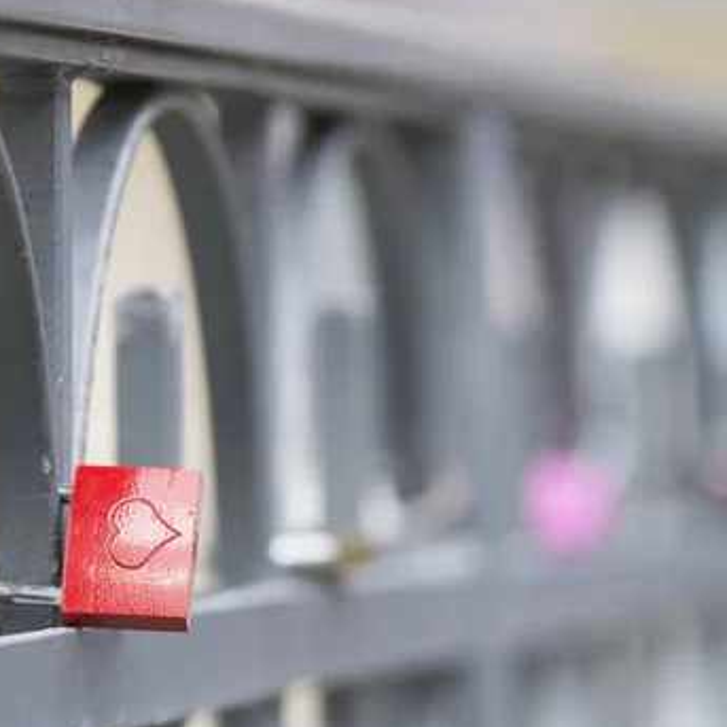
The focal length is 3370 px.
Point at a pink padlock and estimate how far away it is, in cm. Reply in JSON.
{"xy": [569, 503], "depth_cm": 140.1}
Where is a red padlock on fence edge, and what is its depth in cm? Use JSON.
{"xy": [111, 550], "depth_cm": 86.4}
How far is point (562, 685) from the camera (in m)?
1.442
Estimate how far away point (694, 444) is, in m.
1.617
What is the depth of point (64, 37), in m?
0.881
